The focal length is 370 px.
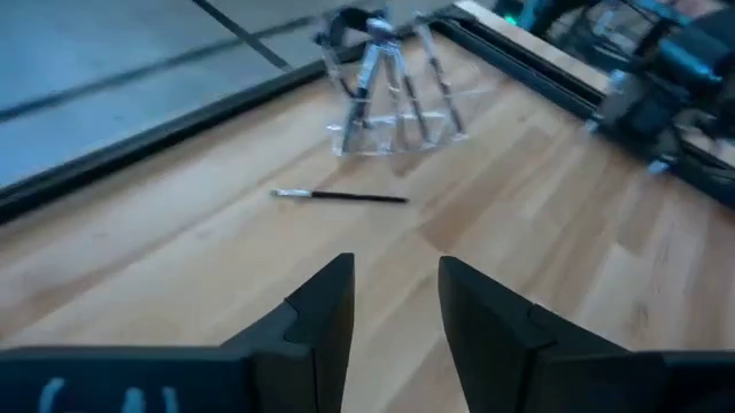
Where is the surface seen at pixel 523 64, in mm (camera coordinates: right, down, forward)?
(245, -234, 592)

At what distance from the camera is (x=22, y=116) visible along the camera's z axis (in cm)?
139.3

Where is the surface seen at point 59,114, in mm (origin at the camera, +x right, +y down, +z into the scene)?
(-1209, -375, 1431)

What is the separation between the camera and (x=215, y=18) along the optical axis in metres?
1.988

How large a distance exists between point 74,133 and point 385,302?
5.237ft

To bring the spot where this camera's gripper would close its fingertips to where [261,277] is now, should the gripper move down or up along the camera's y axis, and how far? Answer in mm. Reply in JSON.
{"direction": "down", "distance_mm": 37}

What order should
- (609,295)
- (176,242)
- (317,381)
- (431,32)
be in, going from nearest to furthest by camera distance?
(317,381) → (176,242) → (609,295) → (431,32)

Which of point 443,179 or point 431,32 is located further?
point 431,32

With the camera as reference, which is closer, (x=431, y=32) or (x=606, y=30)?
(x=431, y=32)

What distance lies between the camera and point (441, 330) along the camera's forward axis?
31.6cm

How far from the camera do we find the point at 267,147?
0.401 metres

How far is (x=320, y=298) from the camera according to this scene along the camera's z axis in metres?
0.074

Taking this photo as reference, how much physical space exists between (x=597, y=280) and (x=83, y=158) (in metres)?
0.517

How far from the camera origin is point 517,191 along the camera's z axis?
1.442ft

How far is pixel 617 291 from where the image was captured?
380 millimetres

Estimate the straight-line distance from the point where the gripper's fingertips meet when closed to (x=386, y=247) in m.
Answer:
0.247

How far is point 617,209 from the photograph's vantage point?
0.457 m

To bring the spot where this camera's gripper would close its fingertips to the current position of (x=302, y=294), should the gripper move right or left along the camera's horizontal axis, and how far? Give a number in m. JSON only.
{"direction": "left", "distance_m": 0.024}

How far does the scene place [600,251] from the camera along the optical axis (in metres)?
0.409

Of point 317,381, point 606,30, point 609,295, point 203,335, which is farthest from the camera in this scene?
point 606,30

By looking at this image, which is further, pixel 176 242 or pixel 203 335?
pixel 176 242

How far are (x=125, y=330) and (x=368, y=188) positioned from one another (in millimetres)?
243

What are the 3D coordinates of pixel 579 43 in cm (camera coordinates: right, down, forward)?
(124.0, -99.4, 218.2)

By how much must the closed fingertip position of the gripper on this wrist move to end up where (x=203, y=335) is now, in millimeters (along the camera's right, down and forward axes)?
(-135, 75, 167)

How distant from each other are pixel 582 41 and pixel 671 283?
227.6 cm

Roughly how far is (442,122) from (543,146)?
5.74 inches

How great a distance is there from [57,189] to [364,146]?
294mm
